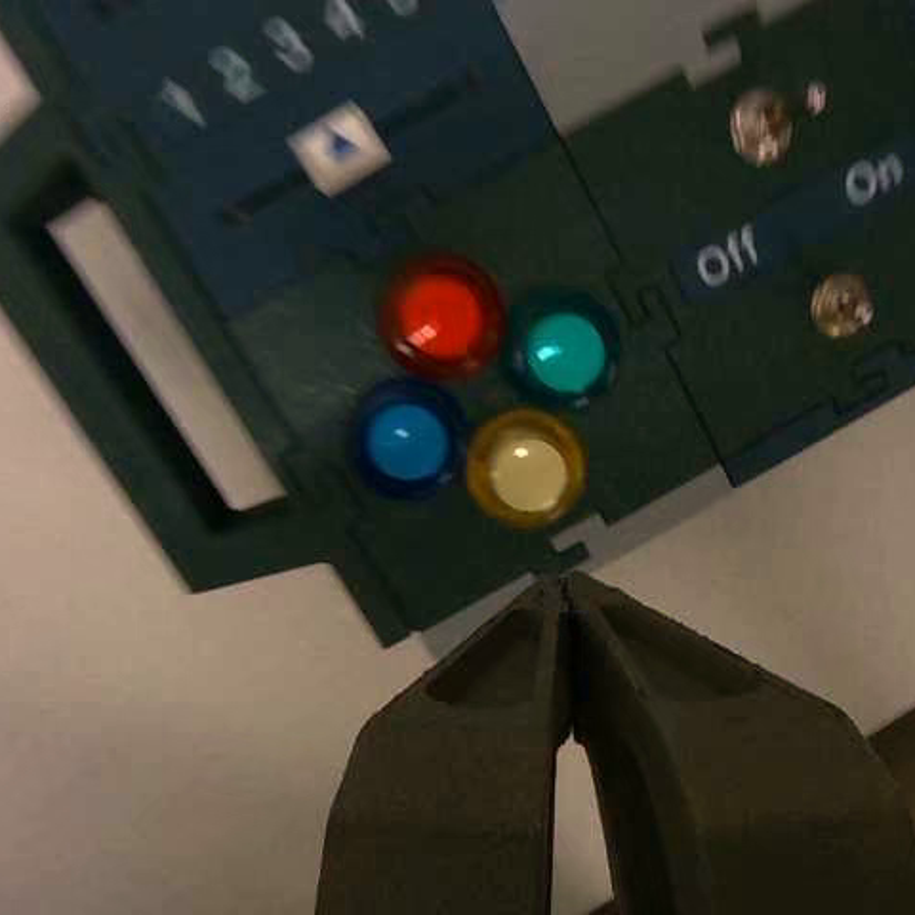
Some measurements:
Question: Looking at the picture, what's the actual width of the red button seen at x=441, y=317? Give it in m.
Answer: 0.032 metres

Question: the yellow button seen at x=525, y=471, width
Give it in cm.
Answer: 3.2 centimetres

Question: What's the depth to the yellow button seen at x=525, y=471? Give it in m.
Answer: 0.221 metres

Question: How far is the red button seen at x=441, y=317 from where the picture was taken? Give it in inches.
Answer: 8.3 inches

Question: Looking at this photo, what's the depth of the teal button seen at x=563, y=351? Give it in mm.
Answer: 215 millimetres

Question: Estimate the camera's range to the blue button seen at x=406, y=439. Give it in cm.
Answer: 21.5 centimetres

